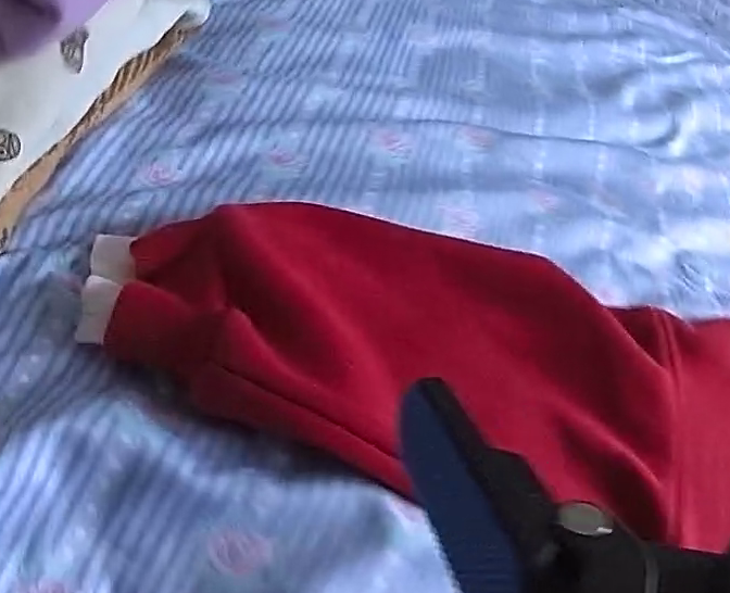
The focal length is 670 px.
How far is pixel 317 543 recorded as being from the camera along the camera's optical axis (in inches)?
8.78

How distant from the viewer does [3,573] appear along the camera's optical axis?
182 millimetres

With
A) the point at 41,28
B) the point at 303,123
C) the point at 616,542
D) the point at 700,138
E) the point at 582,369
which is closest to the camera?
the point at 616,542

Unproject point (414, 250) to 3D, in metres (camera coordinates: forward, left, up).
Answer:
(0.318, -0.024, 0.021)

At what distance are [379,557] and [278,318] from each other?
97mm

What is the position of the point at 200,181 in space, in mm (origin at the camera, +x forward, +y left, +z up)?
(317, 80, 56)

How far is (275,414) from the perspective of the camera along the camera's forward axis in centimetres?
23.0

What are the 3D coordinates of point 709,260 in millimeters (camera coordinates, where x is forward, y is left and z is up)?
(450, -261, 18)

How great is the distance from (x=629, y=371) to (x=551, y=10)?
50.1 cm

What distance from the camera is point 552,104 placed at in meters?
0.504

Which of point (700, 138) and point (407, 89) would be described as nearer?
point (407, 89)

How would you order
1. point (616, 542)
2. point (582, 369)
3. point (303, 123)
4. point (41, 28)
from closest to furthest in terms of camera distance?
point (616, 542), point (41, 28), point (582, 369), point (303, 123)

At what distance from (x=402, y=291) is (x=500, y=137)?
18.1 centimetres

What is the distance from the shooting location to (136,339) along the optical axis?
0.763 feet

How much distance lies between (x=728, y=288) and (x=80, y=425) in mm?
437

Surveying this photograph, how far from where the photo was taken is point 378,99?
0.409m

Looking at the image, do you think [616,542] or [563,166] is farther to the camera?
[563,166]

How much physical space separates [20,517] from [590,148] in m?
0.437

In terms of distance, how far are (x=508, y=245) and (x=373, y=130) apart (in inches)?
4.08

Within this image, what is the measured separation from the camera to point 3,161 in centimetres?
20.2

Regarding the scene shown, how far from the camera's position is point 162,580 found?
0.672 ft

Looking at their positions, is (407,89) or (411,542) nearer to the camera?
(411,542)

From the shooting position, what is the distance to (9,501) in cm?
19.0
